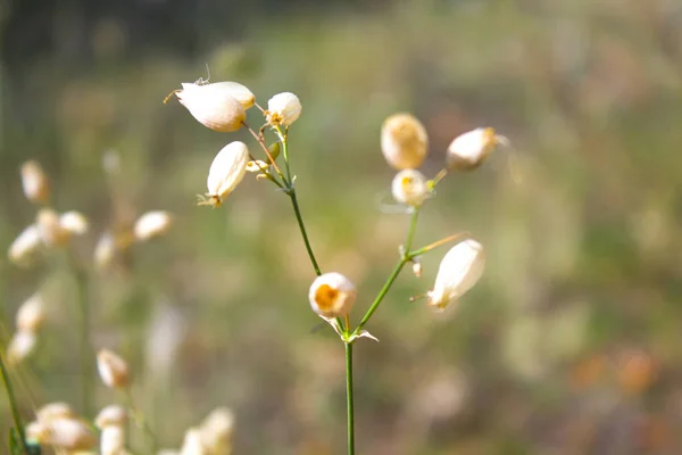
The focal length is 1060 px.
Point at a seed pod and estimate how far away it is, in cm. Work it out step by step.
Pixel: (457, 273)
Edges: (434, 306), (477, 242)
Size in pixels = √((477 - 434)² + (306 - 242)²) = 77 px
Actual size ≈ 1.5 cm
Depth = focal length · actual size / size in pixels = 1060 · 1.5 / 77 = 20.6 cm
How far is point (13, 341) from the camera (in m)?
0.26
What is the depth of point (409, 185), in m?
0.20
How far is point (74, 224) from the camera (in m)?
0.26
